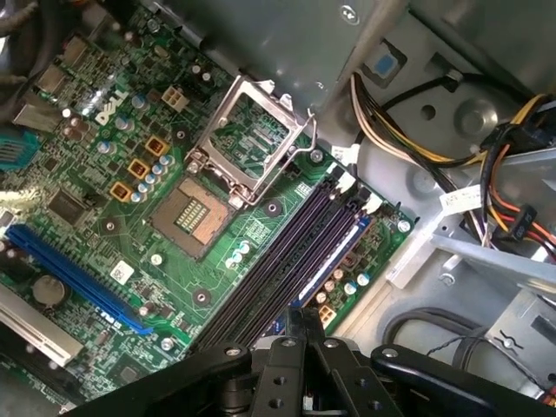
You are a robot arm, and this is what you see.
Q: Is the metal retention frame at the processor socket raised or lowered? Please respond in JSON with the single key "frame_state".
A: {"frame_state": "raised"}
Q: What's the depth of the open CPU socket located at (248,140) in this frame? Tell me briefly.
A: About 21.8 cm.
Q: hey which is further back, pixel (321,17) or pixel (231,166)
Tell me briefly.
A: I think pixel (231,166).
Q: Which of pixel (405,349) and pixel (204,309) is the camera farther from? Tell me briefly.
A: Pixel (204,309), it's more distant.
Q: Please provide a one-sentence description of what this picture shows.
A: A black robotic gripper is positioned over a green computer motherboard inside a metal case, with bundles of cables on the right.
